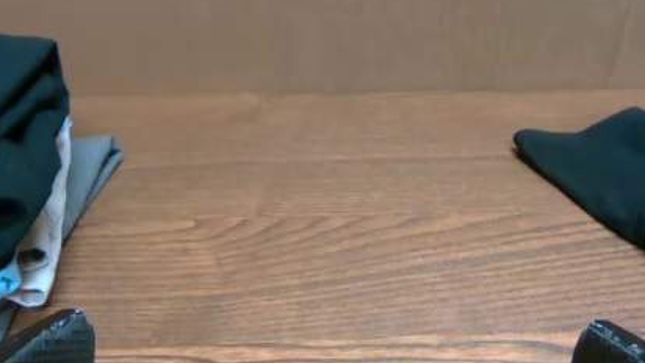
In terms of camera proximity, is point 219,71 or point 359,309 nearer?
point 359,309

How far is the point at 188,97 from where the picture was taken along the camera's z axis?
60.6 cm

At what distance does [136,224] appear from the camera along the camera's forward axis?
40.1 centimetres

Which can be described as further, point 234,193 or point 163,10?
point 163,10

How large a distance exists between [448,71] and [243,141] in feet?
0.862

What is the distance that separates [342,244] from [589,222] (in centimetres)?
19.4

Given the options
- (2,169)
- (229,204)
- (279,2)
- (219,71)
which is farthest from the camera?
(219,71)

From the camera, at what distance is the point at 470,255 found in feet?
1.185

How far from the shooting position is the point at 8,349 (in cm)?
7.7

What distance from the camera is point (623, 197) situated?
406mm

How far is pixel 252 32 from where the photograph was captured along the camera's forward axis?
568mm

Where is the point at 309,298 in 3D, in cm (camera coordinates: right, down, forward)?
(-0.8, 7.5, 33.1)

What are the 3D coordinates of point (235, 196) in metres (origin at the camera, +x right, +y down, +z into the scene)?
(-0.072, 0.012, 0.429)

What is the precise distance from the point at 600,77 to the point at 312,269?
46.8 cm

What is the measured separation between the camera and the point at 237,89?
60.9 centimetres

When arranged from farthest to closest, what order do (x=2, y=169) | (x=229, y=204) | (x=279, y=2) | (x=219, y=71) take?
(x=219, y=71)
(x=279, y=2)
(x=229, y=204)
(x=2, y=169)

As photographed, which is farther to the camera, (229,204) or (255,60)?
(255,60)

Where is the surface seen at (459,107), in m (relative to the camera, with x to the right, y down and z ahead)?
(0.156, -0.085, 0.570)

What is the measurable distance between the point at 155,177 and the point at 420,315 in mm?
266

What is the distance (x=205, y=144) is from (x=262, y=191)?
0.350ft

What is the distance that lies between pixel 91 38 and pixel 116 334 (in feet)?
1.270

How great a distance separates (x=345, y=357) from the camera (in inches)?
11.52

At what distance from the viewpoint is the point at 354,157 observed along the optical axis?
18.96 inches
